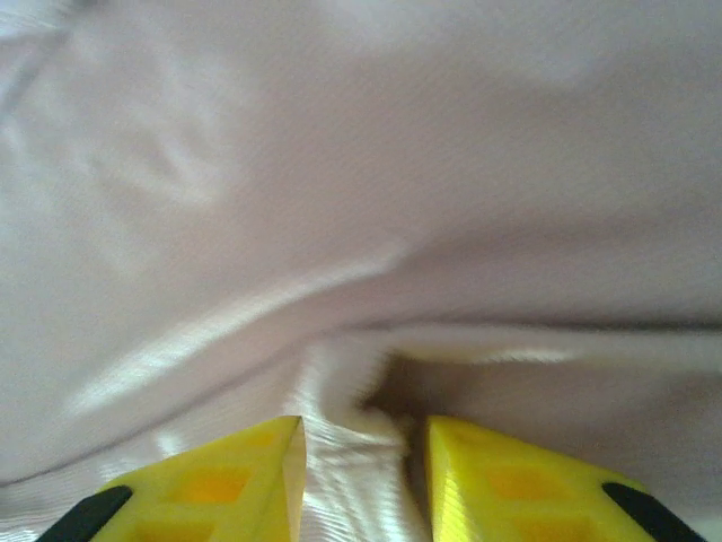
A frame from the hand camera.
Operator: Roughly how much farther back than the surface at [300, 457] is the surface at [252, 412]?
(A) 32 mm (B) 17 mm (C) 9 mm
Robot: A
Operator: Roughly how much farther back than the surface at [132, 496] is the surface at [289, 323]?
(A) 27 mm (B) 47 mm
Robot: B
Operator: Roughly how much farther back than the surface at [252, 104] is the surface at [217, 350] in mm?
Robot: 25 mm
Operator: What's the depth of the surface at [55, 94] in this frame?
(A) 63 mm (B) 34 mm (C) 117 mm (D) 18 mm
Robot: C
